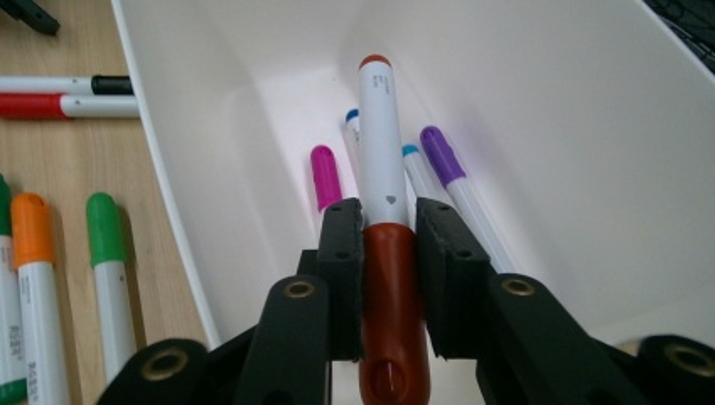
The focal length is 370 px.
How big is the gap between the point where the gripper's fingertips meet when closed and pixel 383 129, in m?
0.043

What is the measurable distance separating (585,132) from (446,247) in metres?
0.149

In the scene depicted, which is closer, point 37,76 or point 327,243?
point 327,243

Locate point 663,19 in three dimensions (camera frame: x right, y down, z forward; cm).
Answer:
(122.1, -72.9, 145.2)

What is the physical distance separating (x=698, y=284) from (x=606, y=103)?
8.7cm

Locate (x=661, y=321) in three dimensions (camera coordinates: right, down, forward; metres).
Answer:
(0.144, 0.056, 0.172)

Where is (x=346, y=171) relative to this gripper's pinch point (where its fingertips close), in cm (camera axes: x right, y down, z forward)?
(-1.6, -2.9, 14.7)

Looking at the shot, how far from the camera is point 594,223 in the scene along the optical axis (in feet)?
0.633

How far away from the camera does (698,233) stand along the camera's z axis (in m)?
0.150

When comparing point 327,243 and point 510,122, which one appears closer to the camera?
point 327,243

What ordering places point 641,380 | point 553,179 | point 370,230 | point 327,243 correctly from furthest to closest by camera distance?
point 553,179 > point 370,230 > point 327,243 > point 641,380

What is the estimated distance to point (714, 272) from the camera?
150 mm

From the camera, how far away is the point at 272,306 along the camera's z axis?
64mm

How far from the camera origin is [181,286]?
0.718 feet

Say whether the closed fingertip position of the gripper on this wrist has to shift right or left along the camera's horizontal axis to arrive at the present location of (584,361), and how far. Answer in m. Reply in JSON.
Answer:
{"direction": "right", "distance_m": 0.023}

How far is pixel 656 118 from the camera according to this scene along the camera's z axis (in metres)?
0.151

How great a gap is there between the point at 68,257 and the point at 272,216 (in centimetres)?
12.1

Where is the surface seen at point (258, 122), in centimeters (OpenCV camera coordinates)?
(-7.1, -5.8, 26.4)

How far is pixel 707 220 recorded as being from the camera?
0.480 feet

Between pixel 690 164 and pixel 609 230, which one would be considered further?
pixel 609 230

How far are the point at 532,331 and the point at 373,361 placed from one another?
40 mm

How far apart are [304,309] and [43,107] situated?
0.277 meters

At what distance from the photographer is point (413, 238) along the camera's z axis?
0.101 metres

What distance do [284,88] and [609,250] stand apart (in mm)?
236

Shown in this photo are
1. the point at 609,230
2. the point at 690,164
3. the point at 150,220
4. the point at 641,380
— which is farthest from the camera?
the point at 150,220

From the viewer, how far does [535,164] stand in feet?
0.711

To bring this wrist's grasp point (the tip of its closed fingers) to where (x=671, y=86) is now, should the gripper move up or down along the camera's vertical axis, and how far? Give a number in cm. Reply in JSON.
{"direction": "up", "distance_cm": 5.2}
